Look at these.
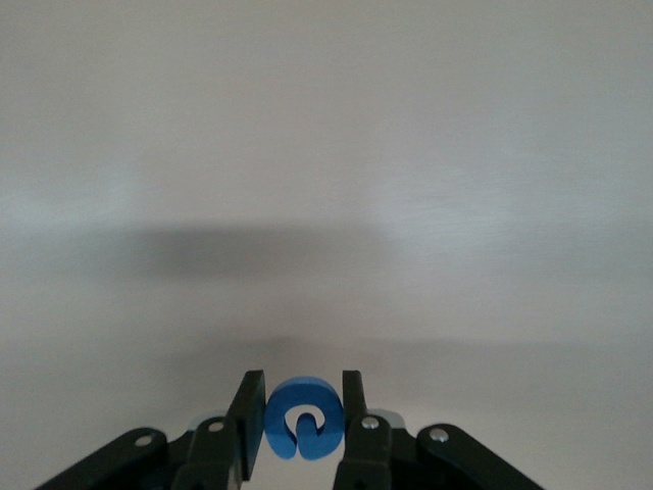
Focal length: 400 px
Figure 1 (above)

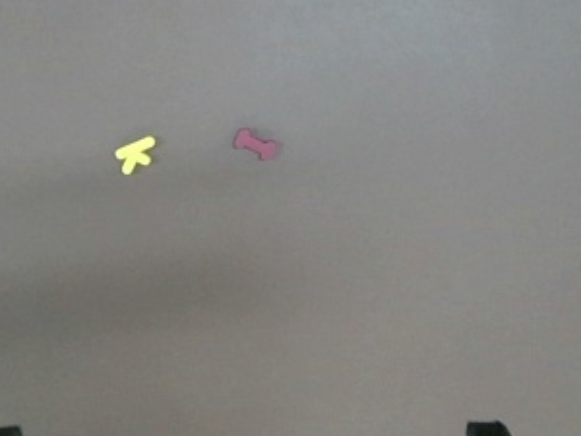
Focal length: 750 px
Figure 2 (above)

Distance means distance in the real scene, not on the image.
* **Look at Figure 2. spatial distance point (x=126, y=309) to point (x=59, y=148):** 5.8 inches
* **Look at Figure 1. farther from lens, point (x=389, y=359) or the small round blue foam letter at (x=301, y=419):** point (x=389, y=359)
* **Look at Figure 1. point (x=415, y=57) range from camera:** 8.4 inches
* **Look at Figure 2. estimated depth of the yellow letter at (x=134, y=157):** 24.1 inches
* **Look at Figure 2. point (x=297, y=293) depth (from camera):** 25.3 inches
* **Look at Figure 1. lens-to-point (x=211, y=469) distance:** 3.5 inches
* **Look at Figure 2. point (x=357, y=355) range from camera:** 25.8 inches
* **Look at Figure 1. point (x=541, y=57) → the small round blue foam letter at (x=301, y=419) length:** 8.6 inches
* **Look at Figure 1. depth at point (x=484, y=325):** 8.6 inches
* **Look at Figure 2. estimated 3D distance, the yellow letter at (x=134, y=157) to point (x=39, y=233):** 4.1 inches
